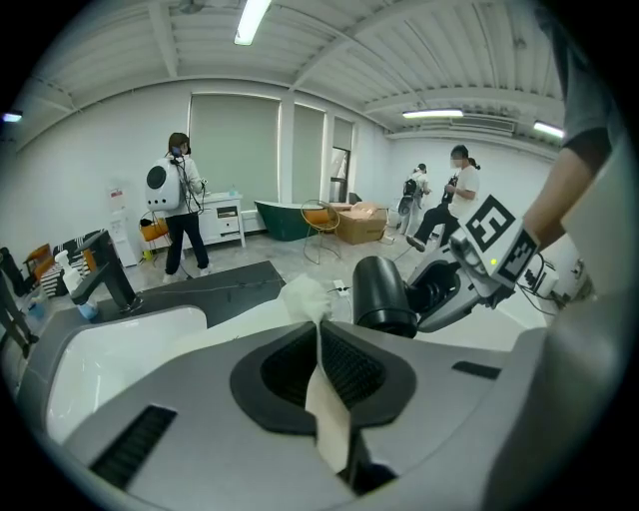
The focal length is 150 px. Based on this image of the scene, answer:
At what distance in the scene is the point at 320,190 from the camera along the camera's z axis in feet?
10.943

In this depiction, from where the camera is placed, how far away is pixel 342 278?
1686 mm

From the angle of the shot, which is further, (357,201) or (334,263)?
(357,201)

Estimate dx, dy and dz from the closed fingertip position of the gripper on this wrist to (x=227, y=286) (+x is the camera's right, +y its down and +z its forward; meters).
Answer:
(-0.228, 0.038, 0.220)

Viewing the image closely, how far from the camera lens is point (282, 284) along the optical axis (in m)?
0.354

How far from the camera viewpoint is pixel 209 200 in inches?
67.53

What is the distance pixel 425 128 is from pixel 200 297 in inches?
198.22

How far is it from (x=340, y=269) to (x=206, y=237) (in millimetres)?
1951

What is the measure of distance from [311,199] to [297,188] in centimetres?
43.3

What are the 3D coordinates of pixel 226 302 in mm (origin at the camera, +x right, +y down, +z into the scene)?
(-196, 115, 285)

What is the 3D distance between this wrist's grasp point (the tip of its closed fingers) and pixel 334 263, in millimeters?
1884

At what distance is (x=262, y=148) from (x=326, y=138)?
142.3 centimetres

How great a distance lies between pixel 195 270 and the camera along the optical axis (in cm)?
156.0

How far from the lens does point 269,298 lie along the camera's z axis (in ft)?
1.017

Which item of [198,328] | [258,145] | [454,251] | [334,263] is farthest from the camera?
[258,145]

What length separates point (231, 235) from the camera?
2094 millimetres

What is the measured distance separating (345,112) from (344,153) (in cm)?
100.8

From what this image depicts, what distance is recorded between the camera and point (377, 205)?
104.41 inches

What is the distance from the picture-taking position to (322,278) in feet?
5.460

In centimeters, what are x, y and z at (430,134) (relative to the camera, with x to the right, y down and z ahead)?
(272.4, -277.4, 252.2)

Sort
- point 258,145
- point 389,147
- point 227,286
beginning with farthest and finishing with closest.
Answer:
point 389,147
point 258,145
point 227,286

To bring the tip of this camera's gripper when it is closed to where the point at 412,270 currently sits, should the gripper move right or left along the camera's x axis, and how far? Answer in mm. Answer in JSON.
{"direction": "right", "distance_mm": 1334}

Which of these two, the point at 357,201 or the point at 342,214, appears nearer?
the point at 342,214

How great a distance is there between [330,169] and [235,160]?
2.025 metres

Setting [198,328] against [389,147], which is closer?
[198,328]

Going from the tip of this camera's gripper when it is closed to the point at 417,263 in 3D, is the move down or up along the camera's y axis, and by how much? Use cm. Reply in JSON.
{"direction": "down", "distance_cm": 16.8}

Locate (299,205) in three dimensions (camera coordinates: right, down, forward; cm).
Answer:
(-34.5, -85.9, 279.3)
